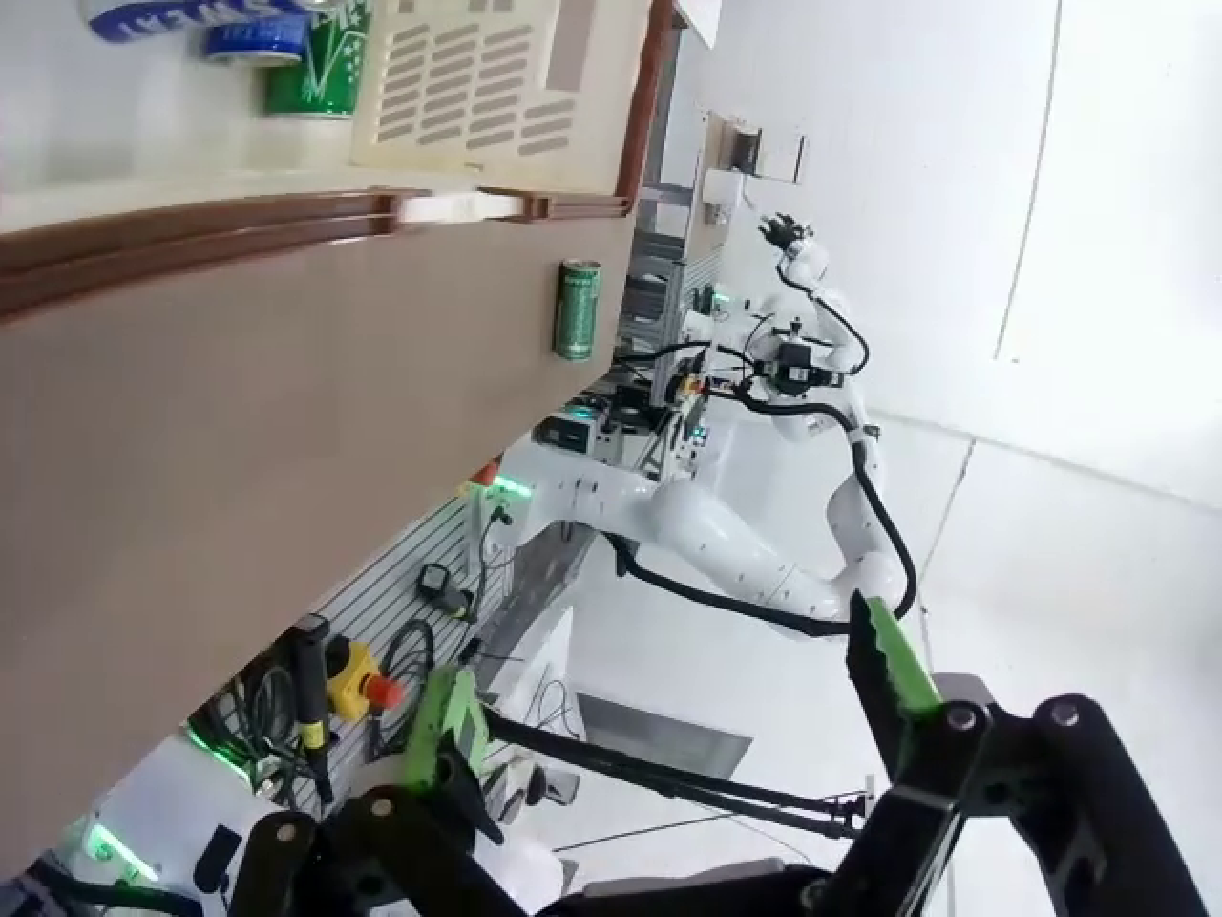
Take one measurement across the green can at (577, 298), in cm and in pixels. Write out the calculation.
Actual span ≈ 13.8 cm
Edge pixels: (571, 360), (582, 259)
Span in pixels = √((582 - 571)² + (360 - 259)²) = 102 px
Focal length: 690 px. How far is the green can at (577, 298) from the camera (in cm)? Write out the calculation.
Distance = focal length × actual span / span in pixels = 690 × 13.8 / 102 = 93.4 cm
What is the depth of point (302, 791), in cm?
73.8
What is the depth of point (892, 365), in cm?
423.3
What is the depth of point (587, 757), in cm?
94.2
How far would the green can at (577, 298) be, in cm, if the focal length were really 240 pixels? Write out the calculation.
Distance = focal length × actual span / span in pixels = 240 × 13.8 / 102 = 32.5 cm
